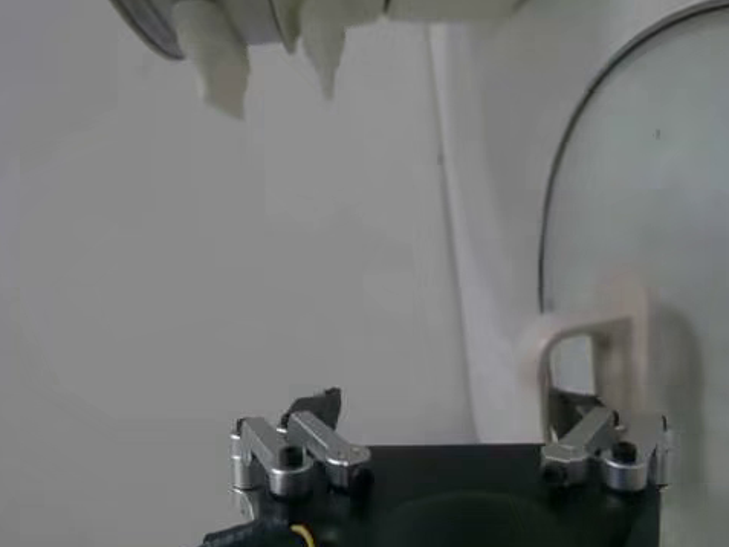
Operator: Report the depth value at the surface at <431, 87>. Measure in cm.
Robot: Depth: 58.6cm.
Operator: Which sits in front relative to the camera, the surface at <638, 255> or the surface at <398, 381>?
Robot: I'd say the surface at <638, 255>.
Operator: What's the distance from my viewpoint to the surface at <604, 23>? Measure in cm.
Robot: Somewhere near 21.6cm.
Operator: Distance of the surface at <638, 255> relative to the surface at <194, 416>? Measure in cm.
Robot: Roughly 56.6cm in a straight line.
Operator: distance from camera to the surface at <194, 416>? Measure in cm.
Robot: Roughly 63.6cm.
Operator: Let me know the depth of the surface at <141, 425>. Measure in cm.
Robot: It's 63.6cm away.
